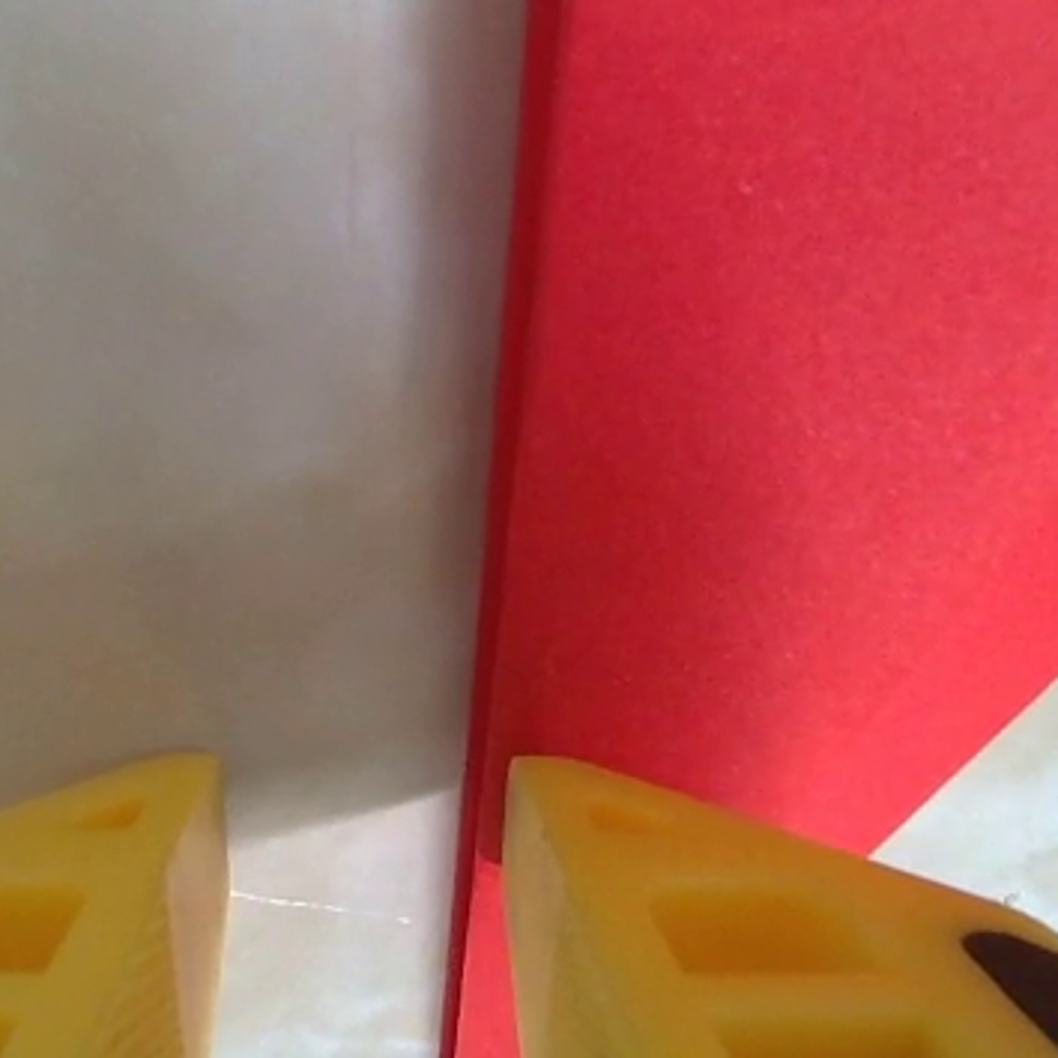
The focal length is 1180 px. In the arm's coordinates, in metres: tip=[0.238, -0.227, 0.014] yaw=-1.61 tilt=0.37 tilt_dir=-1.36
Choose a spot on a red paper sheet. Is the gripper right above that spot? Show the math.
Red paper sheet: at (913, 318)
Going straight down, the gripper lands at: (355, 782)
Gap right in the picture ≈ 0.047 m
Gap up in the picture ≈ 0.036 m
Picture right, in the arm's axes = (cos(yaw), sin(yaw)) = (cos(-1.61), sin(-1.61)) = (-0.039, -0.999)
Picture up, in the arm's axes = (-sin(yaw), cos(yaw)) = (0.999, -0.039)
Move = gap right × picture right + gap up × picture up = 0.047 × (-0.039, -0.999) + 0.036 × (0.999, -0.039) = (0.034, -0.048) m
New position = tip + move = (0.238, -0.227) + (0.034, -0.048) = (0.272, -0.275) m
Distance to move = √(0.034² + (-0.048)²) = 0.059 m
Lined up (within 0.02 m)? 0.059 ≥ 0.02, so no
